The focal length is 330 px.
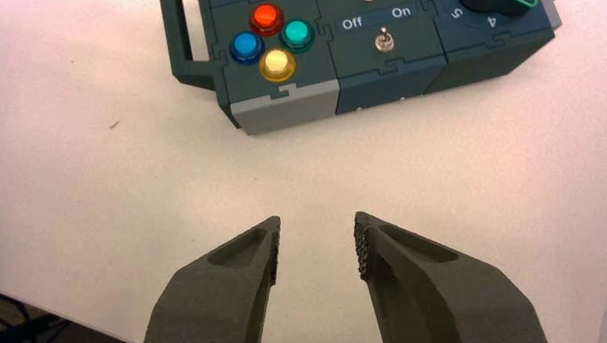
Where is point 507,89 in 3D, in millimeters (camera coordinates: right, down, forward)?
(231, -93, 377)

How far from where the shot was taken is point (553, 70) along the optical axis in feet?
1.24

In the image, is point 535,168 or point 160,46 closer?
point 535,168

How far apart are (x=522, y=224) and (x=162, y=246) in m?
0.39

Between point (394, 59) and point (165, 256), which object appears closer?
point (394, 59)

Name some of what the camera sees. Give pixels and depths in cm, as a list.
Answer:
- box [282,100]: 29.5 cm
- dark panel [481,30]: 29.8 cm

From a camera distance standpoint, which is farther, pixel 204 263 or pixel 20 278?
pixel 20 278

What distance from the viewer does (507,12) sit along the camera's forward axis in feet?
0.97

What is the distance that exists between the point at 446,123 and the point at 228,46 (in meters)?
0.25

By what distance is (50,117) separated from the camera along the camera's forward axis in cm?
39.2

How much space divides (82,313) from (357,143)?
35.8 cm

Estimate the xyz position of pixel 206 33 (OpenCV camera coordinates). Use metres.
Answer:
(-0.091, -0.130, 0.308)

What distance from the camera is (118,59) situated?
15.79 inches

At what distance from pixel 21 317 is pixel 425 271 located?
77.0cm

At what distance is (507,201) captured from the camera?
0.36 metres

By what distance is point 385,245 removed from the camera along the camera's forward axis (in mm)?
104

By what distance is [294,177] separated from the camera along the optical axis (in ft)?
1.22

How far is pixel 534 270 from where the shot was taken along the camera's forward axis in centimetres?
34.6
